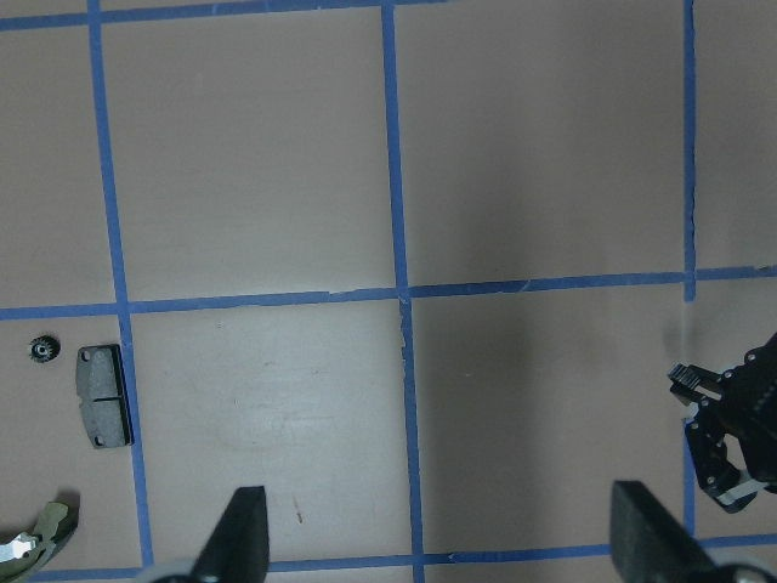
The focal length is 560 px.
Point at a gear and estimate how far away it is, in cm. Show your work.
Location: (44, 349)
Edges: (29, 349), (60, 349)
Span in pixels = 60 - 29 = 31 px
True span: about 2.5 cm
Distance from the camera = focal length * true span / span in pixels = 560 * 2.5 / 31 = 45.2 cm
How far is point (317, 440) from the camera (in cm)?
49.4
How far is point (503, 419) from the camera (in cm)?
49.1
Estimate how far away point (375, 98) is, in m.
0.47
